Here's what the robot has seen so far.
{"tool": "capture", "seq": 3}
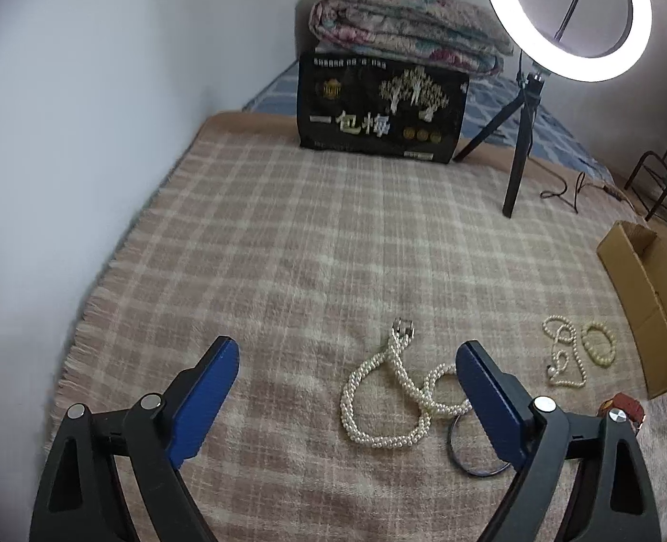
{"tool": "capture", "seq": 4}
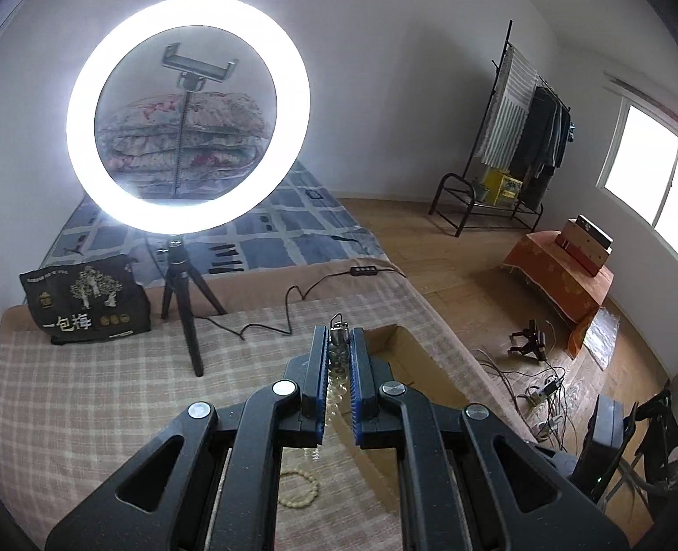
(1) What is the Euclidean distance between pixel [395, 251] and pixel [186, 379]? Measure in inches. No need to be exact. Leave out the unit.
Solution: 48
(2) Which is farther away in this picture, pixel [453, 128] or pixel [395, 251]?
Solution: pixel [453, 128]
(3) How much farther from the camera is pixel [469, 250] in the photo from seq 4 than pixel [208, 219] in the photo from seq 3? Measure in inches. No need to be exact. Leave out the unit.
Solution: 53
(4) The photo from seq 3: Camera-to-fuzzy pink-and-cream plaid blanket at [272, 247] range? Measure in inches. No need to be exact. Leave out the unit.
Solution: 11
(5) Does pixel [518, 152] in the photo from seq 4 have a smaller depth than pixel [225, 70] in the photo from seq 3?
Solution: No
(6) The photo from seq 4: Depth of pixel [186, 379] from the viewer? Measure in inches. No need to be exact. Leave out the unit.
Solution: 13
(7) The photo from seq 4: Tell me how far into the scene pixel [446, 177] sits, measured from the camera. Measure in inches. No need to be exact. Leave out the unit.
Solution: 69
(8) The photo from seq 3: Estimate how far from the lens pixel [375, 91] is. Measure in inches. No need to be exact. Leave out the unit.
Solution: 13
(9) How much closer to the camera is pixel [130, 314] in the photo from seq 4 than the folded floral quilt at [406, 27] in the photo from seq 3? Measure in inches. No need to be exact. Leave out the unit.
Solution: 15
